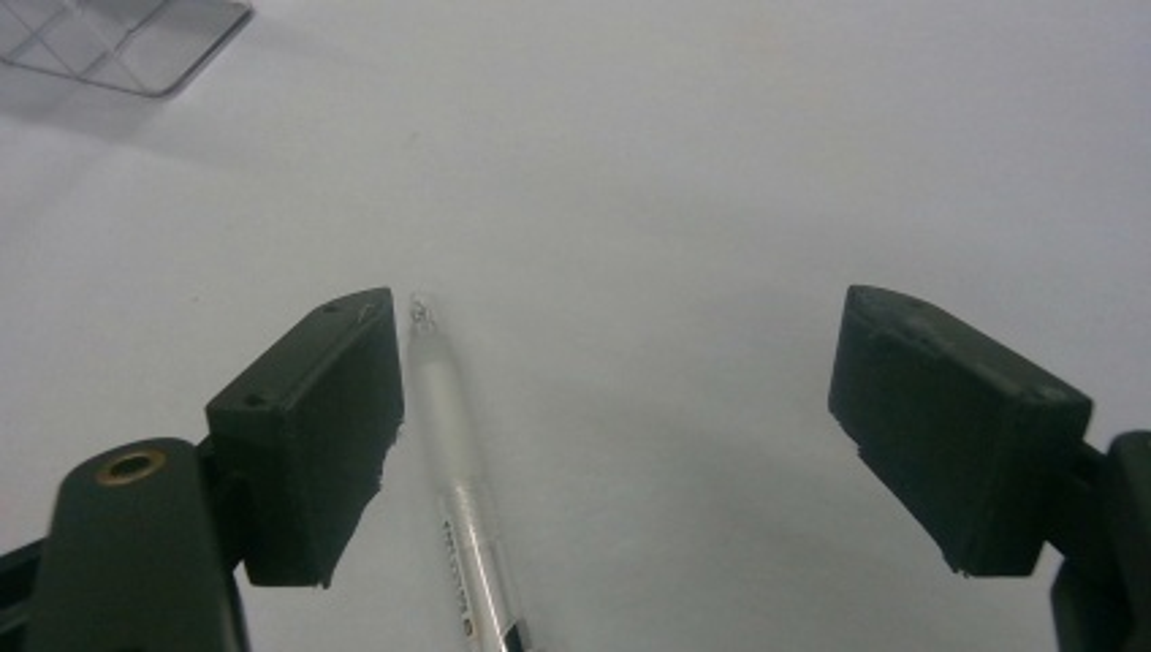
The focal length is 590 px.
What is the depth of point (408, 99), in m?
0.204
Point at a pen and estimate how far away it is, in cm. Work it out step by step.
Position in the image: (473, 555)
Edges: (434, 482), (482, 470)
Size in the image = √((482 − 434)² + (482 − 470)²) = 49 px
Actual size ≈ 1.1 cm
Distance from the camera = focal length × actual size / size in the image = 590 × 1.1 / 49 = 13.2 cm
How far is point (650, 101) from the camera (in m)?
0.193
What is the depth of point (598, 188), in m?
0.177
